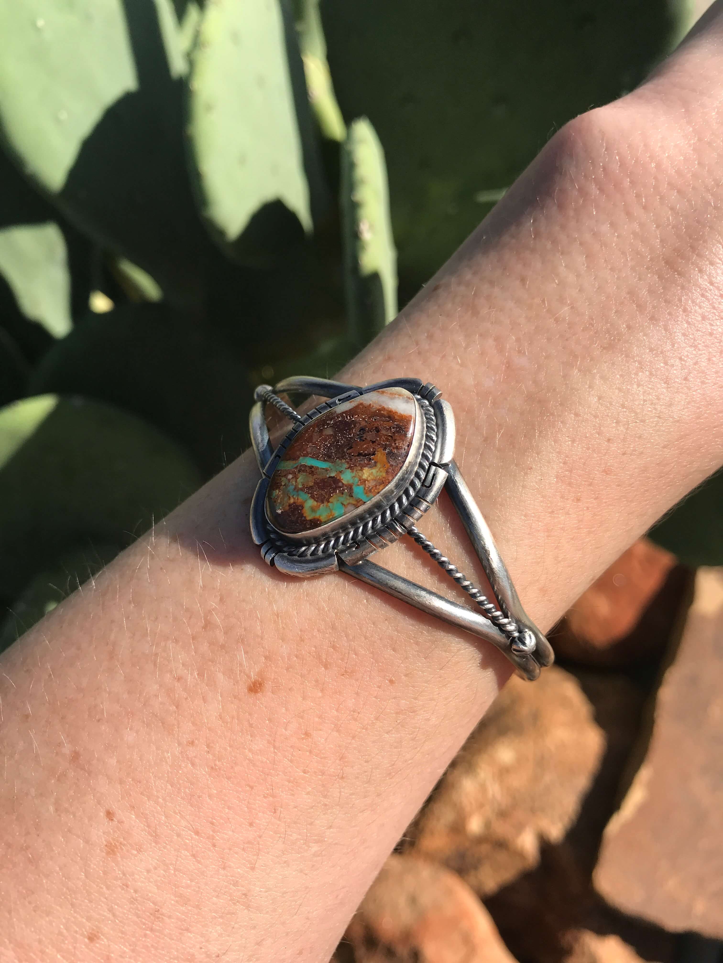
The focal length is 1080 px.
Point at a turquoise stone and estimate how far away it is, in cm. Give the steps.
Pixel: (341, 459)
Edge pixels: (272, 523), (413, 396)
Span in pixels = √((413 - 272)² + (523 - 396)²) = 190 px
Physical span ≈ 2.6 cm
Depth = focal length × physical span / span in pixels = 1080 × 2.6 / 190 = 14.8 cm
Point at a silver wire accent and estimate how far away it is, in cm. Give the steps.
Pixel: (467, 585)
Edge pixels: (409, 527), (516, 636)
Span in pixels = √((516 - 409)² + (636 - 527)²) = 153 px
Physical span ≈ 2.1 cm
Depth = focal length × physical span / span in pixels = 1080 × 2.1 / 153 = 14.8 cm
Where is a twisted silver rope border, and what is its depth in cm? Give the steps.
Pixel: (380, 516)
Edge pixels: (291, 557), (436, 443)
Span in pixels = √((436 - 291)² + (557 - 443)²) = 184 px
Physical span ≈ 2.5 cm
Depth = focal length × physical span / span in pixels = 1080 × 2.5 / 184 = 14.7 cm
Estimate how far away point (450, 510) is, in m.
0.152
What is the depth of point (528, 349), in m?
0.156
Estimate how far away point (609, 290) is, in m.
0.156
